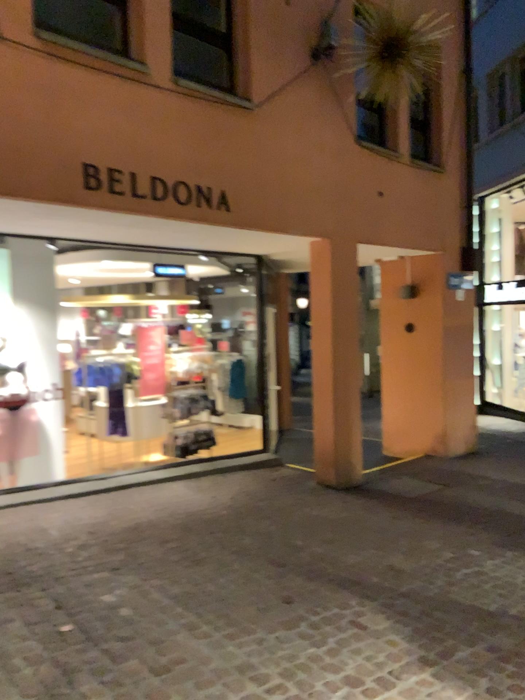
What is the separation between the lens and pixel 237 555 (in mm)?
4023

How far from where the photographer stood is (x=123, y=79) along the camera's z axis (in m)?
4.19

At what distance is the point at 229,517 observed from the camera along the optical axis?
488 centimetres

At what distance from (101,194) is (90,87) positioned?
713 millimetres

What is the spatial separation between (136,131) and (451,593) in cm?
377

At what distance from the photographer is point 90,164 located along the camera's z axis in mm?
4000

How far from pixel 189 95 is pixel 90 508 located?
3.46 metres

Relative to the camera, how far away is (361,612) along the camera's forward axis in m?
3.26

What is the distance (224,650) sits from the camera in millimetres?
2791

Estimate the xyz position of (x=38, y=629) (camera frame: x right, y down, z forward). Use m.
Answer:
(-1.10, 1.42, 2.90)

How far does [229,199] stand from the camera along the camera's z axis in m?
4.88

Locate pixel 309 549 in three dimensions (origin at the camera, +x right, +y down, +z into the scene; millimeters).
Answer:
(341, 1487, 4211)

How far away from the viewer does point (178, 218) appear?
14.9 feet

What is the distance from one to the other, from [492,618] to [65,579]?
2465 mm

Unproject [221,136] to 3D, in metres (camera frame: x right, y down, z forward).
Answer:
(-0.33, -1.71, 4.88)

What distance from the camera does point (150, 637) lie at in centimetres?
287

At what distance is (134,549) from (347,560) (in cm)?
147
